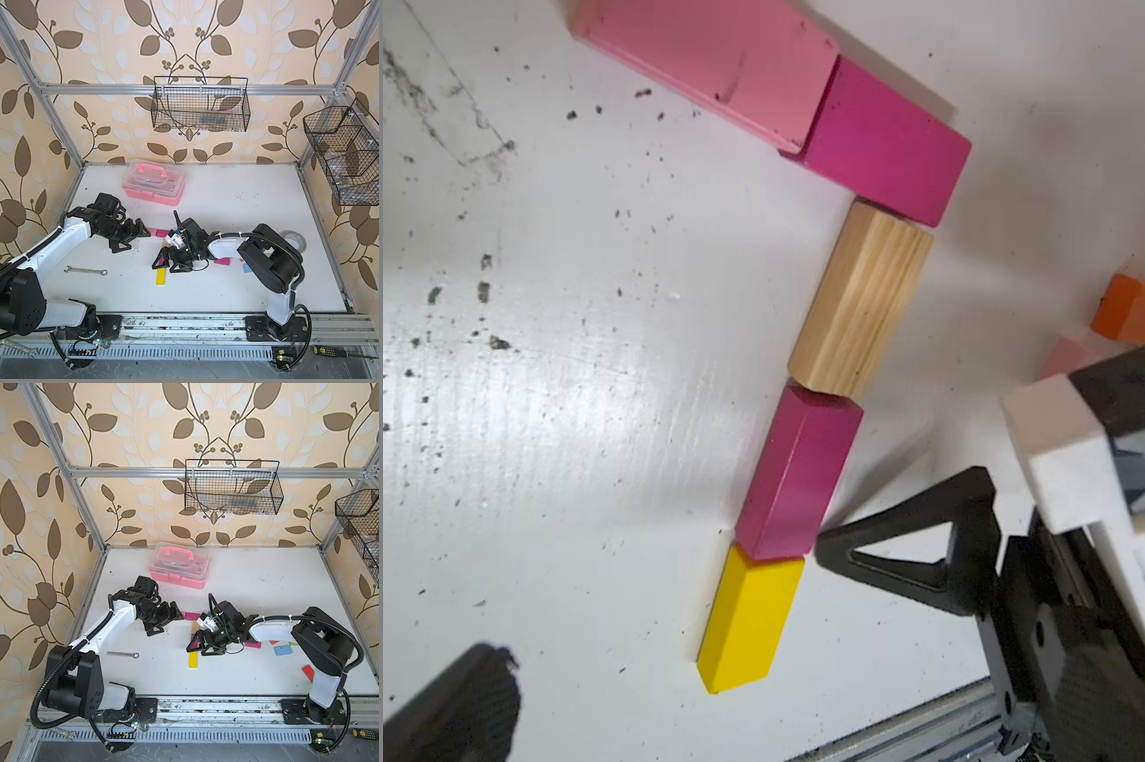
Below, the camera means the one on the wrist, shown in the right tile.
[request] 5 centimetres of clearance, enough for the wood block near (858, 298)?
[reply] yep
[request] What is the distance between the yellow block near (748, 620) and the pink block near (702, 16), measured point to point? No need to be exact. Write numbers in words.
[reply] twenty centimetres
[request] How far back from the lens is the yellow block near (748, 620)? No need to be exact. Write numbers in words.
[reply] twenty-three centimetres
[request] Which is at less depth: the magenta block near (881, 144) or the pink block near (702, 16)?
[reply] the pink block
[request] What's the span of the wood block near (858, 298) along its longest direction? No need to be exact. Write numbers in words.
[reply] six centimetres
